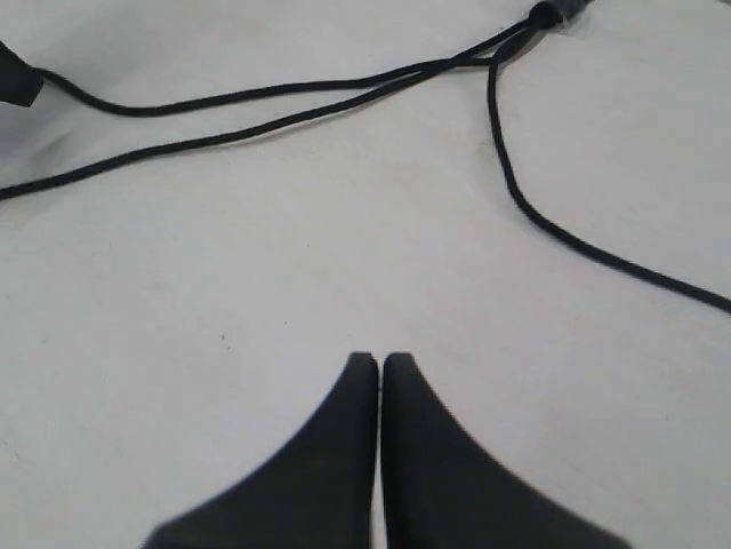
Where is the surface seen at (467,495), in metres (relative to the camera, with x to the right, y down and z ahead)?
(0.012, 0.028, 0.066)

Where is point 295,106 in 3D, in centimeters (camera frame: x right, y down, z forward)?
(-5.2, -10.9, 42.3)

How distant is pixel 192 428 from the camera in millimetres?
292

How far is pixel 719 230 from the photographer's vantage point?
35.4 cm

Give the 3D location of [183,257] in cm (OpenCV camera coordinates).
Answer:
(-11.2, 0.3, 35.0)

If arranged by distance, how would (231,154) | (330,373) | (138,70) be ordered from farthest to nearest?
(138,70), (231,154), (330,373)

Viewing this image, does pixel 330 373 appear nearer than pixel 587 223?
Yes

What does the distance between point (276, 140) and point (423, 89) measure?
0.390 feet

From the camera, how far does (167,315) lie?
328 mm

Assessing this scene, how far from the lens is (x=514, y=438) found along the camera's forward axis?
286mm

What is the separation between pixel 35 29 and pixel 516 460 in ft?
1.64

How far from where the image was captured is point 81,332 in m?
0.32

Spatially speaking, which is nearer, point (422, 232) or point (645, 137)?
point (422, 232)

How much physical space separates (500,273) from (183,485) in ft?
0.68

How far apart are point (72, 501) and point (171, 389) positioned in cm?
6.7

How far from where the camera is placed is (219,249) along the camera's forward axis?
353 mm

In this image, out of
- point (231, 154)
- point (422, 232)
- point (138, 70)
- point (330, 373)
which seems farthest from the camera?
point (138, 70)

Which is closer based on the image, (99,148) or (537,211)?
(537,211)

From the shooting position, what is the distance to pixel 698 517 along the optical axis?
264mm

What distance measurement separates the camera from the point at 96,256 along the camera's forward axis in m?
0.35

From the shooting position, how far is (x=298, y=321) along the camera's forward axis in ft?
1.06

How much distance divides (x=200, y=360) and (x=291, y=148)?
0.16 m

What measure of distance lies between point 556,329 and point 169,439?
0.709ft
